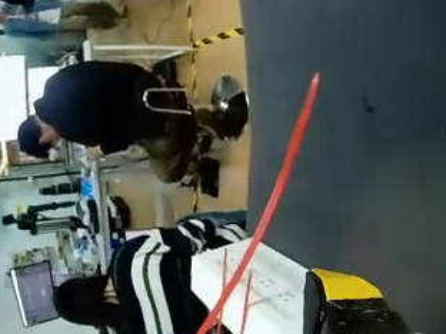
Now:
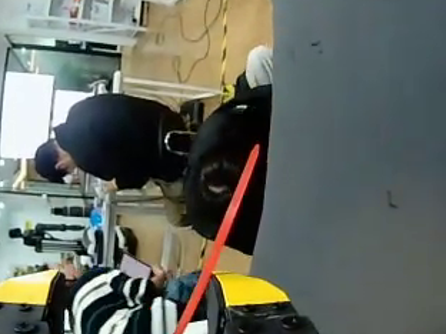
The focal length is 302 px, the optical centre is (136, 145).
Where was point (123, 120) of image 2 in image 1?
[99, 85]
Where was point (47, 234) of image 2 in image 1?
[40, 215]
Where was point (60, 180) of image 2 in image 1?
[46, 155]
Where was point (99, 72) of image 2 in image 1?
[65, 47]
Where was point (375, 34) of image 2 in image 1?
out of view
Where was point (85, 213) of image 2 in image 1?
[73, 188]
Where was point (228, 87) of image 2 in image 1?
[197, 43]
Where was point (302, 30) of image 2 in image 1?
out of view
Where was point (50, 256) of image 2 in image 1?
[46, 237]
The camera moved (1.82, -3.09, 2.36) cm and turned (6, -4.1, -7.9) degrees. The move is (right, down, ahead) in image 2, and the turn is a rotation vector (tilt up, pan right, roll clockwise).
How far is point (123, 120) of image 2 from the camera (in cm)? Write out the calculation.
Same point in image 1: (99, 85)
Lens distortion: small
Corrected for the turn = (99, 85) rotated by (-6, 4.1, 7.9) degrees = (127, 115)
Disparity in y = 115 - 120 = -5 px, too small to triangulate
Depth by eye ≈ 129.5 cm
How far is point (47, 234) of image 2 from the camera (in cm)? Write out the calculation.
Same point in image 1: (40, 215)
Lens distortion: too large to triangulate
Depth by eye ≈ 400.2 cm
